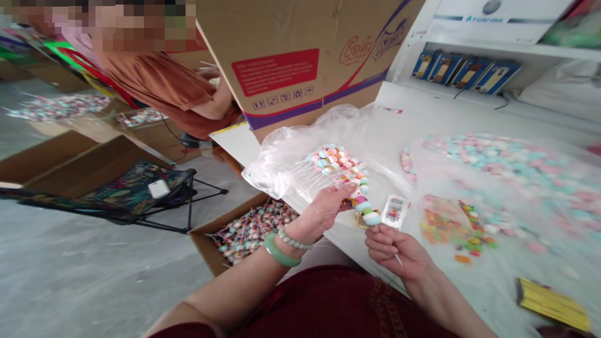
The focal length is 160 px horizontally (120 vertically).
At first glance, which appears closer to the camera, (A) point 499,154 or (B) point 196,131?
(A) point 499,154

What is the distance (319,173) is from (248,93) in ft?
1.037

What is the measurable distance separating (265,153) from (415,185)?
0.439 m

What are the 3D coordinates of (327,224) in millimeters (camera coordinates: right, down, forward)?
(47, 121, 272)

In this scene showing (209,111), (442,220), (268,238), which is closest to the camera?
(268,238)

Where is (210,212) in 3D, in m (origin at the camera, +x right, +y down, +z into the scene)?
(-0.576, 0.383, 1.235)

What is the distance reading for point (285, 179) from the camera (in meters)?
0.444

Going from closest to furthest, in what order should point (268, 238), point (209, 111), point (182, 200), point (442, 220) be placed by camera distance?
1. point (268, 238)
2. point (442, 220)
3. point (209, 111)
4. point (182, 200)

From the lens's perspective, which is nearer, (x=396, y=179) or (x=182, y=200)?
(x=396, y=179)

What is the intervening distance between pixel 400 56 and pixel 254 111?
1044 millimetres

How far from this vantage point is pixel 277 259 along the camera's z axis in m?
0.253

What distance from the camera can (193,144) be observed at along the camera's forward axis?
3.386ft

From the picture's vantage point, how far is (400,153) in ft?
1.751

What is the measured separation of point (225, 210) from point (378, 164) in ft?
3.707

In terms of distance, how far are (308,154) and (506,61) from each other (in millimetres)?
1209

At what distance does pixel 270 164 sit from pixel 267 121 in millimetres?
177

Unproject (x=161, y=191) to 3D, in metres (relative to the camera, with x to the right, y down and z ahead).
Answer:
(-0.688, 0.148, 0.991)

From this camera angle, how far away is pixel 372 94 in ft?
2.350

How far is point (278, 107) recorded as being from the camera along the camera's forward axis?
48.1cm

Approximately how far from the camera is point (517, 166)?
325 mm

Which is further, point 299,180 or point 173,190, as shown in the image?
point 173,190

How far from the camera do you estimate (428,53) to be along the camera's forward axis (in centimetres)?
85.3

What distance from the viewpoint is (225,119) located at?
35.08 inches
